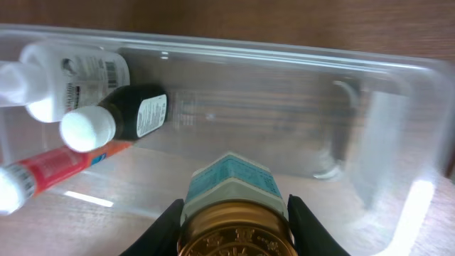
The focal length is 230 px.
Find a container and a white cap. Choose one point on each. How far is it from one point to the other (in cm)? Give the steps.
Container: pixel (334, 114), depth ~ 22.8 cm
White cap: pixel (87, 124), depth ~ 15.2 cm
Offset in the image plane ~ 20.0 cm
Depth offset = 22.8 - 15.2 = 7.6 cm
Straight-line distance = sqrt(offset in the image plane**2 + depth offset**2) = sqrt(20.0**2 + 7.6**2) = 21.4 cm
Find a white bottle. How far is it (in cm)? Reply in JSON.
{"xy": [62, 77], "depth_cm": 17.7}
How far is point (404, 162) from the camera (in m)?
0.224
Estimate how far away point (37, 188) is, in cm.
16.2
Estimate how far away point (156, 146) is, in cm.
28.0
